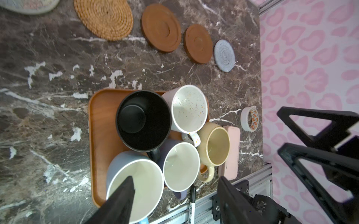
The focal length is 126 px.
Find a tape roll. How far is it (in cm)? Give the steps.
Pixel: (249, 119)
Opposite edges: (249, 107), (249, 131)
Span in pixels = 131 - 107 = 24 px
True span: about 9.0 cm
Distance = focal length * true span / span in pixels = 126 * 9.0 / 24 = 47.2 cm
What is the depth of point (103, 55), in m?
0.257
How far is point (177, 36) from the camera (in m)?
0.339
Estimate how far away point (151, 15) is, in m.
0.304
